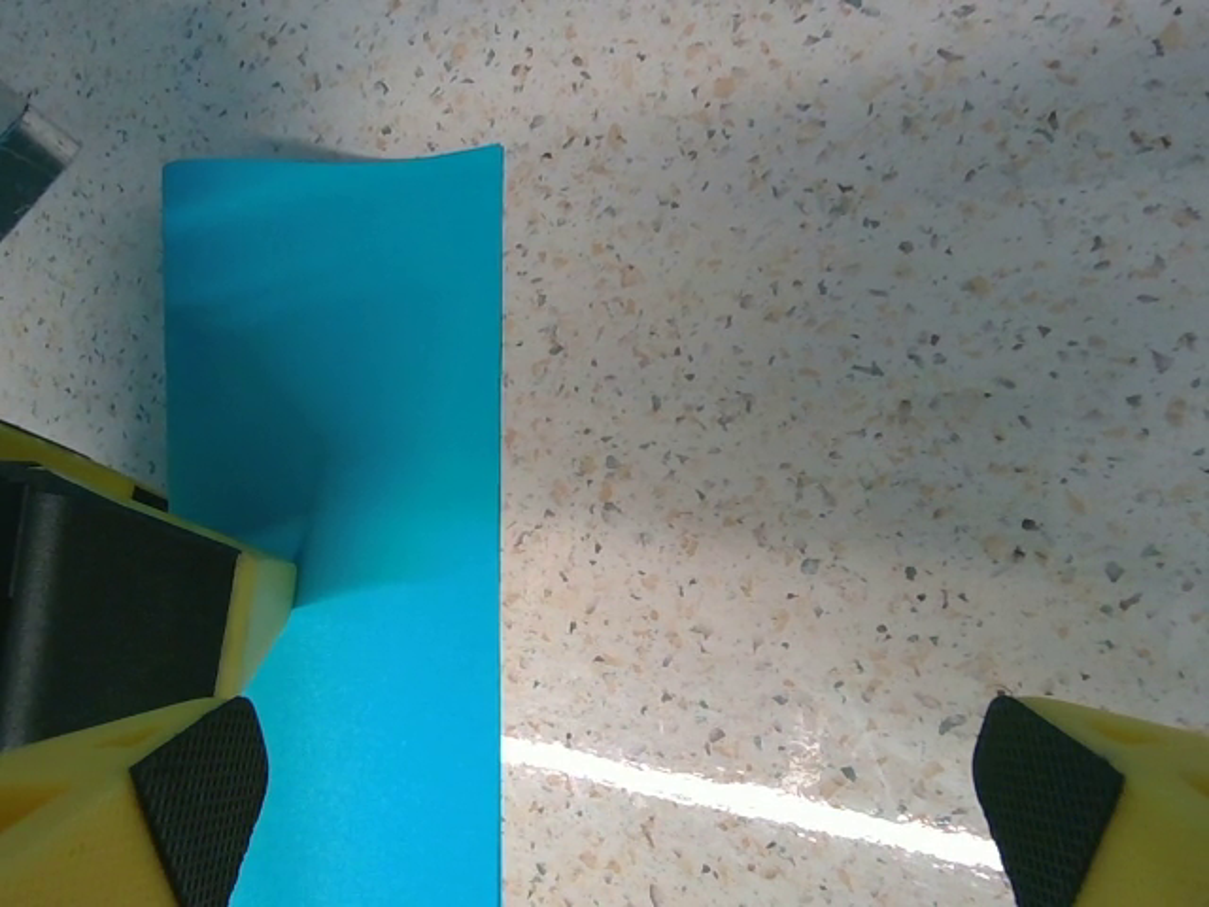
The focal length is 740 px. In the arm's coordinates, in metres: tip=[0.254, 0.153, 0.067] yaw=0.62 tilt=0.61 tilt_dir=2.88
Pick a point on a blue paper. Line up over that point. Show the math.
Blue paper: at (333, 291)
Spot straight below the gripper: (739, 632)
Offset right in the image: about -0.104 m
Offset up in the image: about 0.078 m
Image right, in the arm's axes = (cos(yaw), sin(yaw)) = (cos(0.62), sin(0.62)) = (0.814, 0.581)
Image up, in the arm's axes = (-sin(yaw), cos(yaw)) = (-0.581, 0.814)
Move = offset right * image right + offset up * image up = -0.104 * (0.814, 0.581) + 0.078 * (-0.581, 0.814) = (-0.130, 0.003) m
Goal = tip + move = (0.254, 0.153) + (-0.130, 0.003) = (0.124, 0.156) m
Length of the move = sqrt((-0.130)^2 + 0.003^2) = 0.130 m
Lined up already (within 0.02 m)? 0.130 >= 0.02, so no
